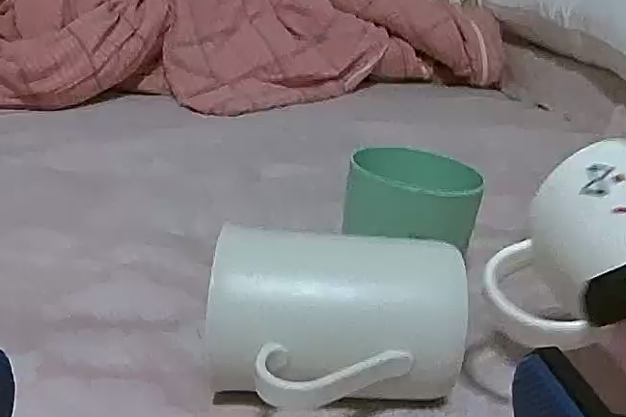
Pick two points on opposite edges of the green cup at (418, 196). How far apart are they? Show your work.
Real size ≈ 8.5 cm
Edges: (346, 185), (480, 207)
Size in the image = √((480 - 346)² + (207 - 185)²) = 136 px
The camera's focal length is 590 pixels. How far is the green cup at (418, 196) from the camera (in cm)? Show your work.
Distance = focal length × real size / size in the image = 590 × 8.5 / 136 = 36.9 cm
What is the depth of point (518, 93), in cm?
115.6
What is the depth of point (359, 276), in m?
0.246
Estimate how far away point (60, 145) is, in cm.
70.5
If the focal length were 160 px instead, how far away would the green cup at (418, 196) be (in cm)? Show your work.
Distance = focal length × real size / size in the image = 160 × 8.5 / 136 = 10.0 cm
